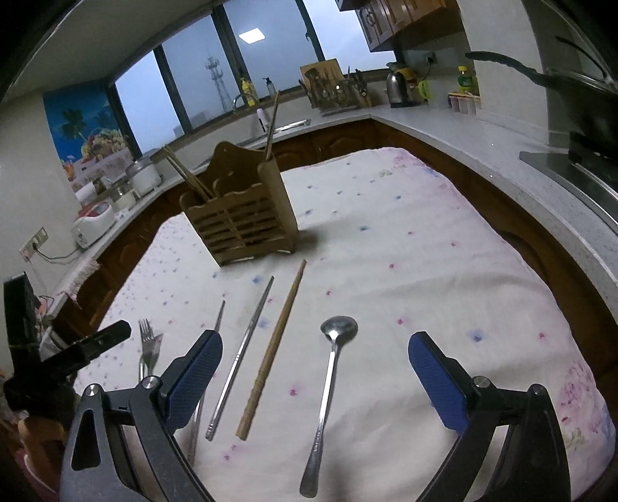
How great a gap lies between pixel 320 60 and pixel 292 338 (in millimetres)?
1973

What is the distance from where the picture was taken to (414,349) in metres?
0.104

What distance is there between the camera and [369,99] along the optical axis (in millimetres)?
1248

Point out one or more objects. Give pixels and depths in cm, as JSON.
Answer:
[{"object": "metal spoon", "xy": [328, 386], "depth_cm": 17.6}, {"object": "wooden chopstick", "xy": [276, 340], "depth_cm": 22.6}, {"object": "wooden utensil holder", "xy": [241, 214], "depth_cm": 30.6}, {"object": "kettle", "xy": [398, 89], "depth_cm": 95.3}]

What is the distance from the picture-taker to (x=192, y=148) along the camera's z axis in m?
1.595

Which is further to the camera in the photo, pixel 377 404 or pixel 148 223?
pixel 148 223

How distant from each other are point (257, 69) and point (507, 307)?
205.1 cm

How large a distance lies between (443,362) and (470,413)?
0.027 meters

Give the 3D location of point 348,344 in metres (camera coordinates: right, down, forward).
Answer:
(0.032, 0.072, 0.202)

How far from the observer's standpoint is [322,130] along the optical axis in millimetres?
1095

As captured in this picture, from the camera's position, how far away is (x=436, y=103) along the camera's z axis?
822 mm

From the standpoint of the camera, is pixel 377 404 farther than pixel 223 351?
No

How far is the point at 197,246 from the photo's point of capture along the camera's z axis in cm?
45.7

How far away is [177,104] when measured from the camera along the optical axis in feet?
4.786

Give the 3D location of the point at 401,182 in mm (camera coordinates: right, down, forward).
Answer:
(167, -154, 405)

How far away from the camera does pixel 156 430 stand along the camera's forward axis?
0.141ft

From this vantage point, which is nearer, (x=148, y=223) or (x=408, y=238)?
(x=408, y=238)

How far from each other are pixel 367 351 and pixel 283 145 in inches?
47.52
